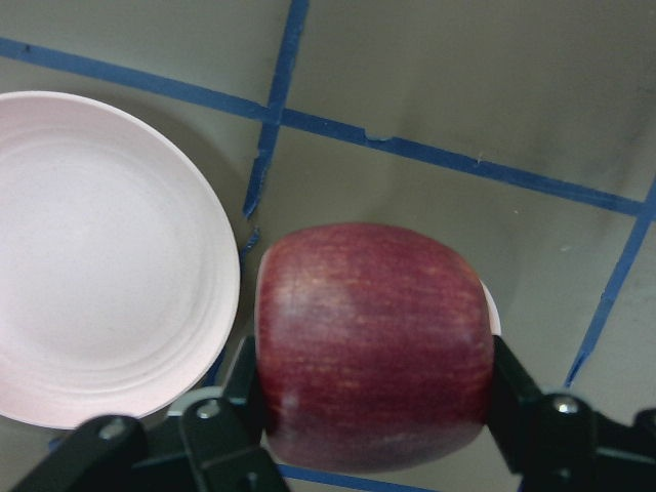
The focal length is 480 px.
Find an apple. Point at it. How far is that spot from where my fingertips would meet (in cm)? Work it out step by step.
Where the fingertips would meet: at (370, 360), depth ≈ 15.9 cm
Apple: at (374, 337), depth ≈ 12.0 cm
Forward = object depth − fingertip depth = 12.0 − 15.9 = -3.9 cm
Right of the fingertips ≈ -0.2 cm
Down from the fingertips ≈ -1.5 cm
Distance = √(forward² + right² + down²) = √((-3.9)² + (-0.2)² + (-1.5)²) = 4.2 cm
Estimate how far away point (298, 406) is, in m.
0.120
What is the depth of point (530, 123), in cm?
28.6
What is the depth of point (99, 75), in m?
0.266
